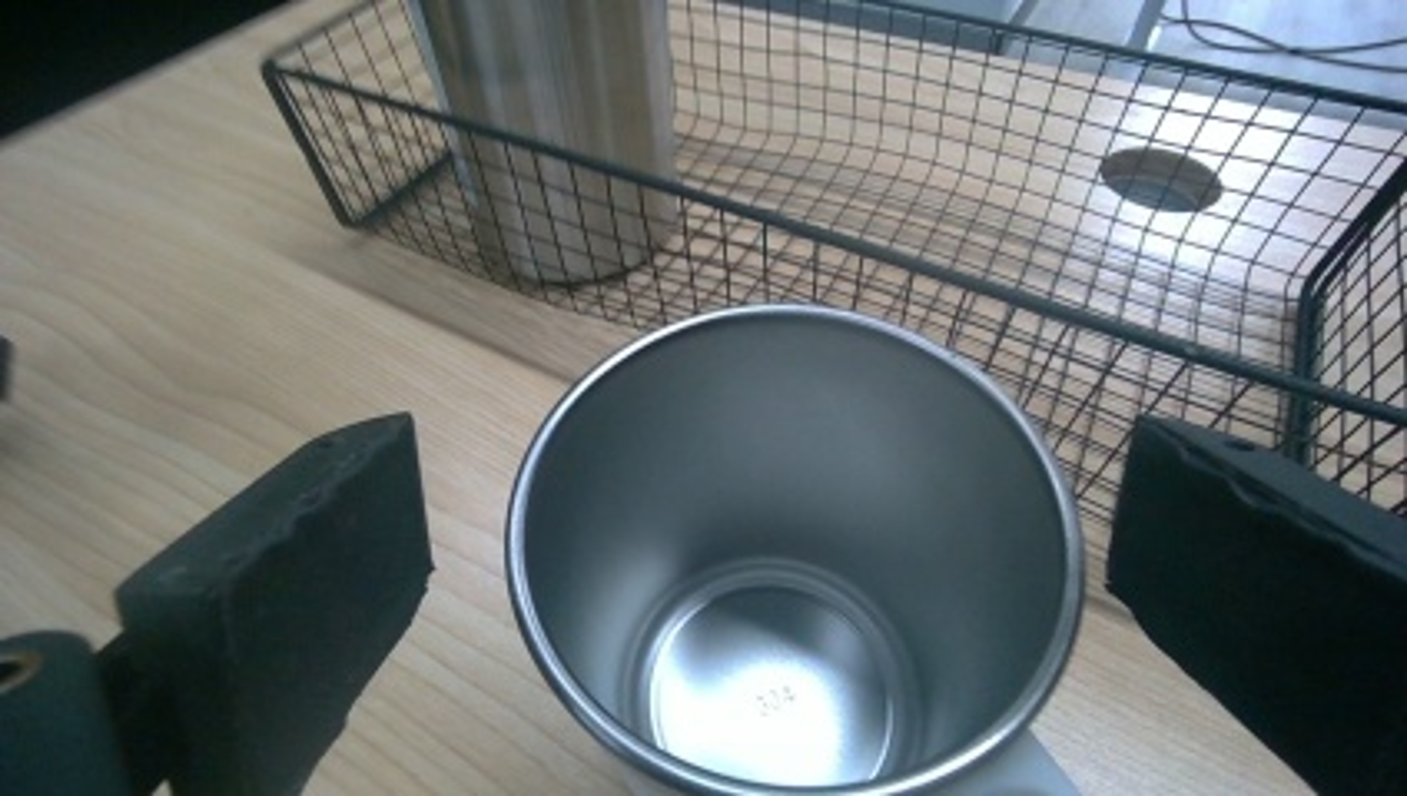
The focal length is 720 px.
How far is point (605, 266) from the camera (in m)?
0.288
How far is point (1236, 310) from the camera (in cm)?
26.9
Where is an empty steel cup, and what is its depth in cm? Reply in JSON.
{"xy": [798, 562], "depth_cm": 18.6}
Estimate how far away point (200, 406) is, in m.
0.266
